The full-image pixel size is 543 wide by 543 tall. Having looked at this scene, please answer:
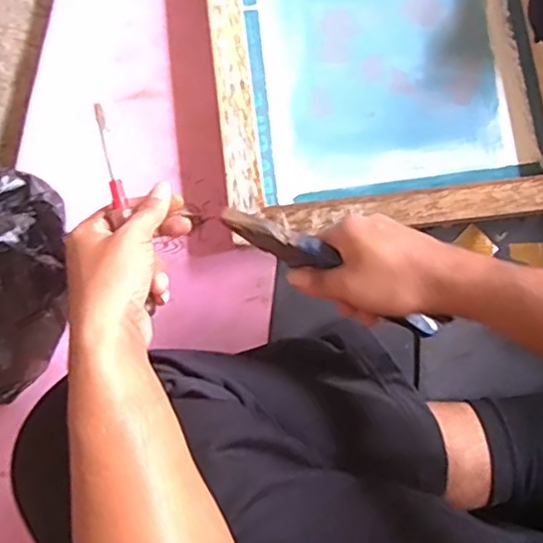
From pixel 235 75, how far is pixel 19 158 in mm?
228

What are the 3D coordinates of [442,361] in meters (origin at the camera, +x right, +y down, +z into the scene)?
(0.167, 0.085, 0.597)

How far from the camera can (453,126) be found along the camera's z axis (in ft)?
2.01

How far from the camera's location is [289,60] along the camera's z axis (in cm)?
62.0

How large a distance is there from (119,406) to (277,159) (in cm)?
30.3

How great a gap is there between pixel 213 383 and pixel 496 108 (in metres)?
0.40

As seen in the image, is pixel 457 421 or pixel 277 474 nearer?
pixel 277 474

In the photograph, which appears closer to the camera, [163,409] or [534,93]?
[163,409]

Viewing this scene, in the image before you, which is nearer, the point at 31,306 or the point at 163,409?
the point at 163,409

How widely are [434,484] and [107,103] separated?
18.24 inches

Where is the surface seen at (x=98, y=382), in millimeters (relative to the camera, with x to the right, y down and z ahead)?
(-110, 68, 421)

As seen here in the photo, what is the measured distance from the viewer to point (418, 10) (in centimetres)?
61.7

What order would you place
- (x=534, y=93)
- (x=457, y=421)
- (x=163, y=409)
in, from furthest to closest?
(x=534, y=93) > (x=457, y=421) > (x=163, y=409)

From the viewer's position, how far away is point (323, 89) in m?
0.61

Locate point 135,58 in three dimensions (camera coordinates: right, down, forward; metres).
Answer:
(-0.140, -0.221, 0.621)

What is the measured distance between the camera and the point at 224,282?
2.027ft

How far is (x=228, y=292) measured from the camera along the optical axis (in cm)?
61.6

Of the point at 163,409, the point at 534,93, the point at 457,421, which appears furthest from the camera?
the point at 534,93

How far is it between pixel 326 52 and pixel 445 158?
0.555 feet

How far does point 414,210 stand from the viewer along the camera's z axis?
57.6 centimetres

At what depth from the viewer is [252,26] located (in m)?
0.63

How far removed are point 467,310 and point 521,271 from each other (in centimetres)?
4.5

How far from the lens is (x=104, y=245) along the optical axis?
0.46 meters
